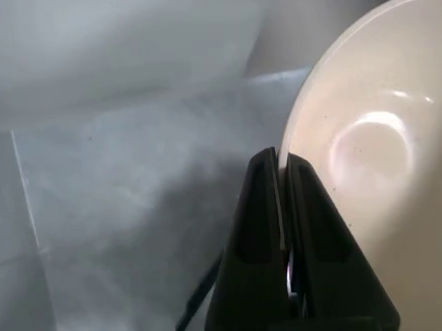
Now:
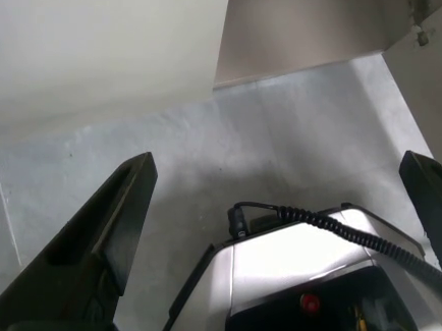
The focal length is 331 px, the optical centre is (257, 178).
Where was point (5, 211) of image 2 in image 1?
[24, 192]
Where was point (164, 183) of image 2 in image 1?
[181, 172]
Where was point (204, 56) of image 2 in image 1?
[237, 48]
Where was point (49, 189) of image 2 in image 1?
[68, 173]
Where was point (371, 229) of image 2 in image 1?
hidden
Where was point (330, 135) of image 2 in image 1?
hidden
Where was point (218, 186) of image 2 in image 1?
[237, 178]
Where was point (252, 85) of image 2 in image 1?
[277, 75]
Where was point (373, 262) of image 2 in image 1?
hidden
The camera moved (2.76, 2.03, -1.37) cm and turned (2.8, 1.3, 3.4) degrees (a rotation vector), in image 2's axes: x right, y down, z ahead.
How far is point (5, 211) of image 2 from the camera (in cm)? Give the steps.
In image 1: (24, 192)
Lens distortion: too large to triangulate
Estimated depth ≈ 62.4 cm
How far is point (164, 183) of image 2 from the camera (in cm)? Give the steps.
In image 1: (181, 172)
Lens distortion: small
With the camera's turn undone = (181, 172) rotated by (-2.8, -1.3, -3.4) degrees = (173, 193)
Disparity in y = 193 - 183 = 10 px
Pixels from centre = 193 - 178 = 15 px
Depth = (focal length · move down - pixels from centre · move ahead) / disparity = (331 · 2.03 - 15 · (-1.37)) / 10 = (671.93 - (-20.55)) / 10 = 692.48 / 10 = 69.2 cm
